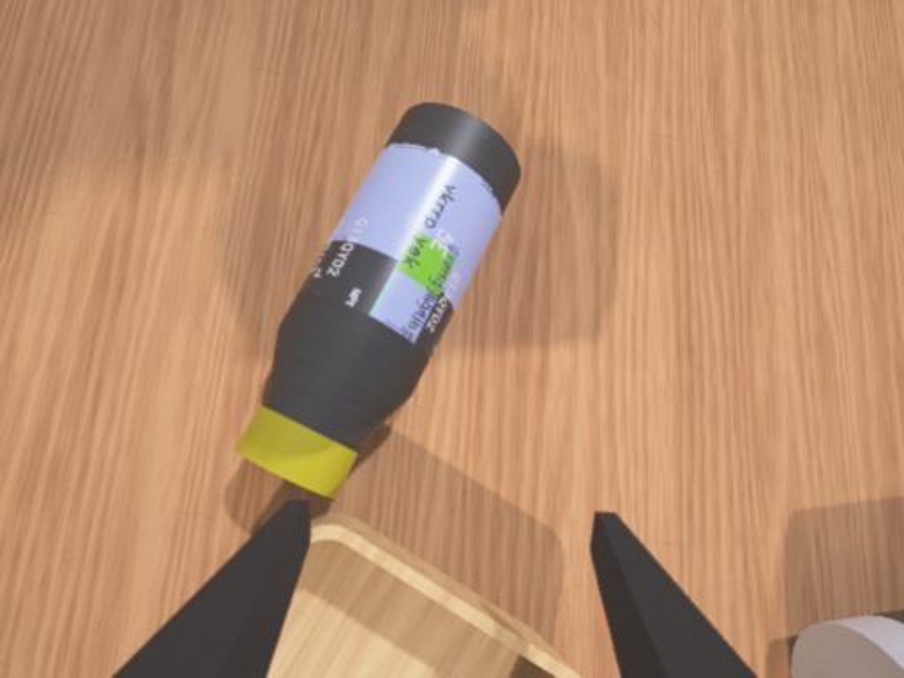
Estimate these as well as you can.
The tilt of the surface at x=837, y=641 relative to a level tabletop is 90°.
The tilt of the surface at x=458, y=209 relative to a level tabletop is 25°.
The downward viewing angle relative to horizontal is 75°.
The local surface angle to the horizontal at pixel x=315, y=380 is 22°.
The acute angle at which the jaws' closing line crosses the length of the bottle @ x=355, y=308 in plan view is 66°.
